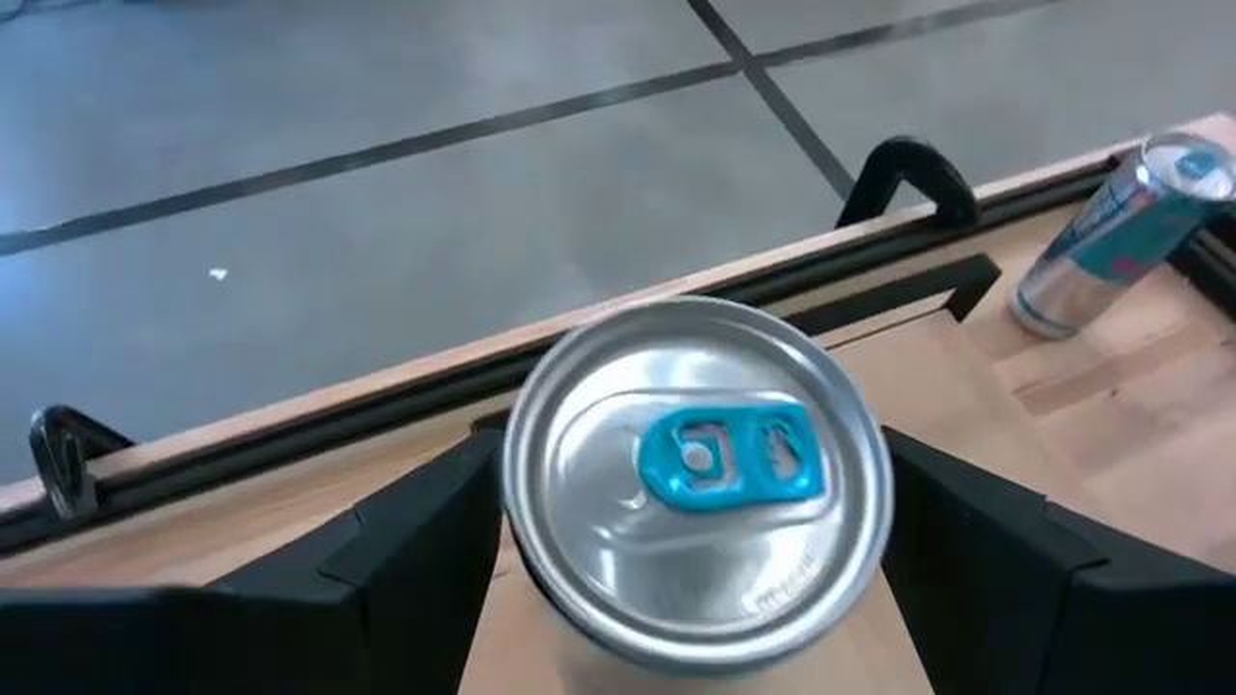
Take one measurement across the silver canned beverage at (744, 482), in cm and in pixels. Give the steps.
Actual size: about 5.6 cm
Opposite edges: (524, 557), (881, 436)
Size in pixels = sqrt((881 - 524)^2 + (557 - 436)^2) = 377 px
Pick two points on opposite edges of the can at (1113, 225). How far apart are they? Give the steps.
Actual size: about 5.3 cm
Opposite edges: (1091, 199), (1152, 269)
Size in pixels = sqrt((1152 - 1091)^2 + (269 - 199)^2) = 93 px
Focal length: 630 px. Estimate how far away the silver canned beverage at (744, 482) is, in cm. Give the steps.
Distance = focal length * actual size / size in pixels = 630 * 5.6 / 377 = 9.4 cm
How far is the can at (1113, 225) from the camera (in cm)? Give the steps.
Distance = focal length * actual size / size in pixels = 630 * 5.3 / 93 = 35.9 cm
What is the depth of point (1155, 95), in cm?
200.4
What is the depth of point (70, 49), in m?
1.98
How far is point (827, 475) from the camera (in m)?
0.09
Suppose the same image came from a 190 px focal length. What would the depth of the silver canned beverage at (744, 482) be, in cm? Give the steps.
Distance = focal length * actual size / size in pixels = 190 * 5.6 / 377 = 2.8 cm
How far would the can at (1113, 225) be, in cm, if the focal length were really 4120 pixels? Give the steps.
Distance = focal length * actual size / size in pixels = 4120 * 5.3 / 93 = 234.8 cm
